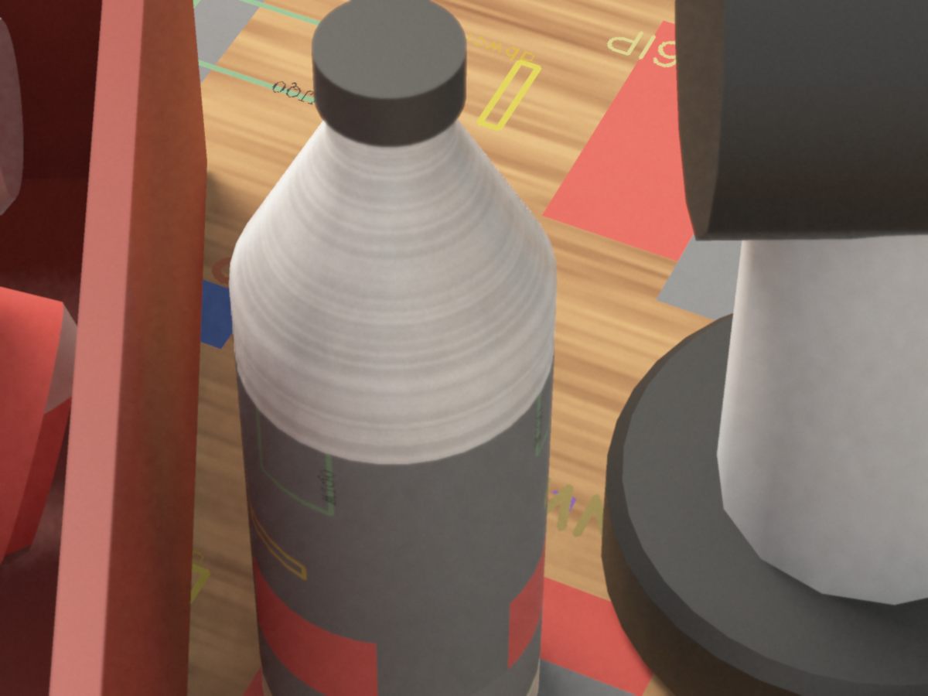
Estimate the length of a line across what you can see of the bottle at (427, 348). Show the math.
Actual span ≈ 6.7 cm
Edge pixels: (234, 348), (554, 348)
Span in pixels = 554 - 234 = 320 px
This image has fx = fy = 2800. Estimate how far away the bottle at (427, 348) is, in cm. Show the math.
Distance from the camera = focal length × actual span / span in pixels = 2800 × 6.7 / 320 = 58.6 cm
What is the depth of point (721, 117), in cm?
53.7
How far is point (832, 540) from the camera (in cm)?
65.9
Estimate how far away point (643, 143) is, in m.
0.826
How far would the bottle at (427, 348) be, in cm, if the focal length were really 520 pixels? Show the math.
Distance from the camera = focal length × actual span / span in pixels = 520 × 6.7 / 320 = 10.9 cm
